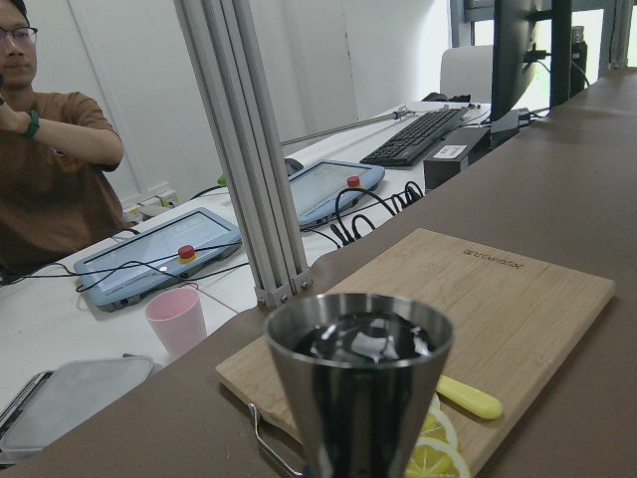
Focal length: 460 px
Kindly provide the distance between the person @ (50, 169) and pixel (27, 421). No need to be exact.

0.88 m

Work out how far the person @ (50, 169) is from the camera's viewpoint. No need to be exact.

1.24 m

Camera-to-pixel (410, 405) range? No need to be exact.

0.11 m

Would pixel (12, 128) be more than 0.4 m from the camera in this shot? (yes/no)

Yes

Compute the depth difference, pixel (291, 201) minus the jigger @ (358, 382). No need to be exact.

0.42 m

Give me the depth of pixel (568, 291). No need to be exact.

0.46 m

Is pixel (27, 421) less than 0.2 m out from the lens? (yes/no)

No

